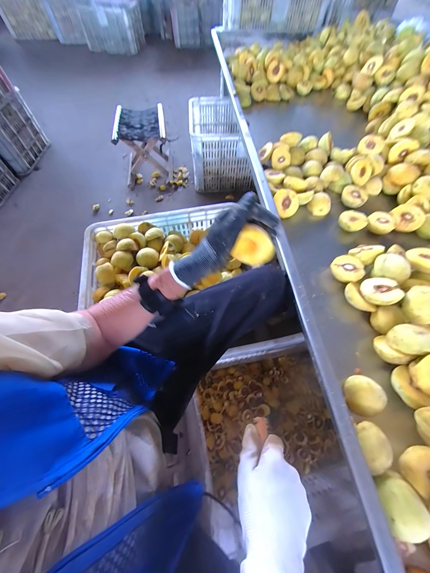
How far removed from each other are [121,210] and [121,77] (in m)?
1.46

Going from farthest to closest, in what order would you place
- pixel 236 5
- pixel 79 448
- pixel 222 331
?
pixel 236 5, pixel 222 331, pixel 79 448

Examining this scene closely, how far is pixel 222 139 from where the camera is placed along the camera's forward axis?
3.147 feet

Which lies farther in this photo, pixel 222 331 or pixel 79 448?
pixel 222 331

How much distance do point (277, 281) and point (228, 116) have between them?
46.73 inches

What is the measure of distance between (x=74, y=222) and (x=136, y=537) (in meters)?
1.45

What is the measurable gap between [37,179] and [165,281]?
4.598 feet

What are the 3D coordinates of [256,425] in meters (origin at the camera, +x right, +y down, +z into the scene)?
(0.059, 0.198, 0.307)

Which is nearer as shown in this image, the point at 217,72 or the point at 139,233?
the point at 139,233

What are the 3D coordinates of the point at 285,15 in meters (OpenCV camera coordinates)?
(0.369, -1.409, 1.126)

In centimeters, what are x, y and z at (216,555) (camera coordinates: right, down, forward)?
(0.3, 39.0, 31.4)

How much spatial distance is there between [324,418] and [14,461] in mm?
761

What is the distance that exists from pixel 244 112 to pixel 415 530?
3.668 ft

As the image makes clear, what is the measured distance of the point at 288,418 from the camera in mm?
619

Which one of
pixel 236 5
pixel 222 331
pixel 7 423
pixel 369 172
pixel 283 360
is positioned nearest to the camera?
pixel 7 423

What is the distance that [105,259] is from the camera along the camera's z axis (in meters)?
0.68

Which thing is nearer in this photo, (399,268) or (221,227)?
(221,227)

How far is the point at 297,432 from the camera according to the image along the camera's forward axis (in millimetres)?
613

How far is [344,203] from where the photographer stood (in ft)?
1.93

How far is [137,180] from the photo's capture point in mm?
1187

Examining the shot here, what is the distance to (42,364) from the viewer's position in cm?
21.7

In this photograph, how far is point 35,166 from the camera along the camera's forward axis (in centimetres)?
118.6

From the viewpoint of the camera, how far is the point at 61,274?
1.31 meters
